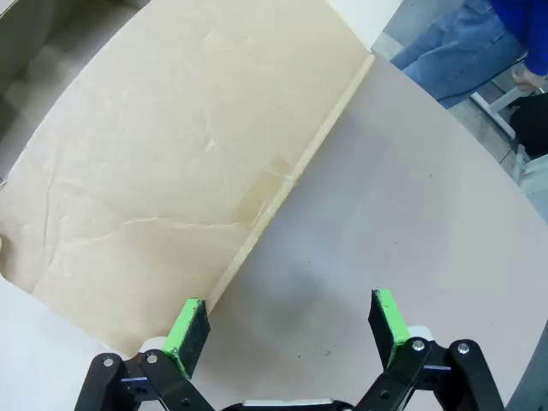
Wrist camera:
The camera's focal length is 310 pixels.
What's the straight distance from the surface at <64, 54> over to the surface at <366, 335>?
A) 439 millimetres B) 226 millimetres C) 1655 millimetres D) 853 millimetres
A
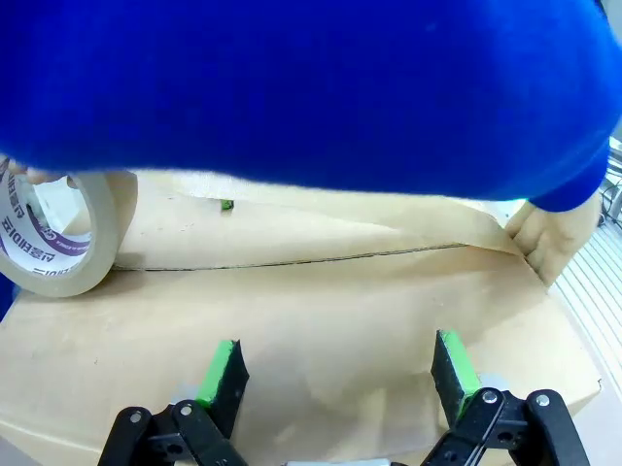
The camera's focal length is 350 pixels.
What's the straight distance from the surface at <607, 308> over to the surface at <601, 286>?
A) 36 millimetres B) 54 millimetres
B
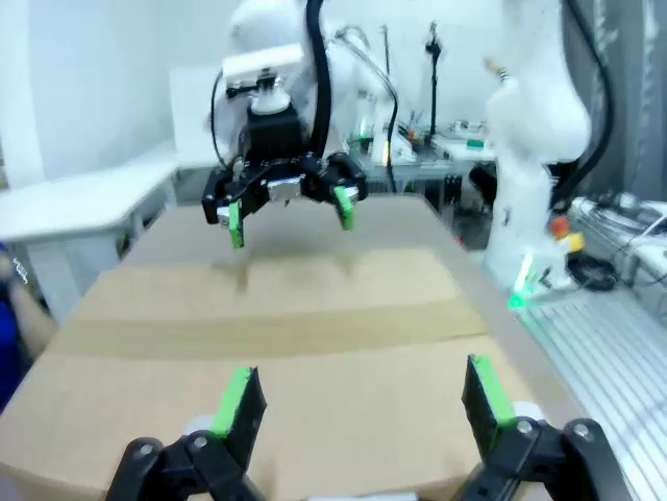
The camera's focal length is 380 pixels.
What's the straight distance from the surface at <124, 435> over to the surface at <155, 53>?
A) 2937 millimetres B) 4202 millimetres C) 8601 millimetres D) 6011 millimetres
A
